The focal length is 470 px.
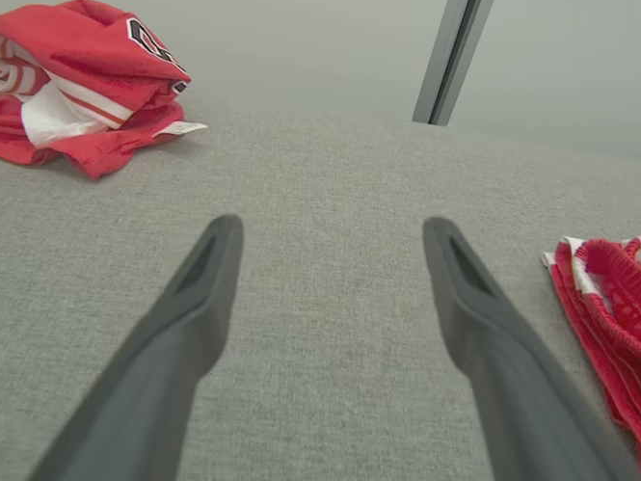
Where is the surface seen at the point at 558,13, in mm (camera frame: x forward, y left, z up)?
(650, -352, 334)

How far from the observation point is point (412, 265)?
0.276 m

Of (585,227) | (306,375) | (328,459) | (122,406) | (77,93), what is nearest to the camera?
(122,406)

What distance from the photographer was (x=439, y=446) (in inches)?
7.93

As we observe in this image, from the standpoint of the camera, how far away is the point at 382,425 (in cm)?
20.5

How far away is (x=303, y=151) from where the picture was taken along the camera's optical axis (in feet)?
1.208

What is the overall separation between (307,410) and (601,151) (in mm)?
795

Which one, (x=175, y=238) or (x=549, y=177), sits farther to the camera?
(x=549, y=177)

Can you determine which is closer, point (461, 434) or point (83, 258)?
point (461, 434)

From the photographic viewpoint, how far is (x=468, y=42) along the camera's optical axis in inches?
27.19

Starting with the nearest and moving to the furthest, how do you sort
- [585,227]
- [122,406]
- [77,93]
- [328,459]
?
[122,406]
[328,459]
[77,93]
[585,227]

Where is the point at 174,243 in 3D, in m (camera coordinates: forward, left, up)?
(0.265, 0.079, -0.001)

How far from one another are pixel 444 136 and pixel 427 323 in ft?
0.850

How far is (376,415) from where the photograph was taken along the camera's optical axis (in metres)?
0.207

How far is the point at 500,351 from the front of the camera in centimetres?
7.2

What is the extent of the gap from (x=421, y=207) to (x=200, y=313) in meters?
0.262

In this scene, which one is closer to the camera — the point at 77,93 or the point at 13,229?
the point at 13,229

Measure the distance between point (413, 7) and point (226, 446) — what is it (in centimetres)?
64.8

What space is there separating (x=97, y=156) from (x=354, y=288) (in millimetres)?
178

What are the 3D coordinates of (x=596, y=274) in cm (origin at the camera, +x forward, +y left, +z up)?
(24.6, -14.8, -1.8)

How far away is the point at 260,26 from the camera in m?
0.680

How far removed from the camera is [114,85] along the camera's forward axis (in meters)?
0.311
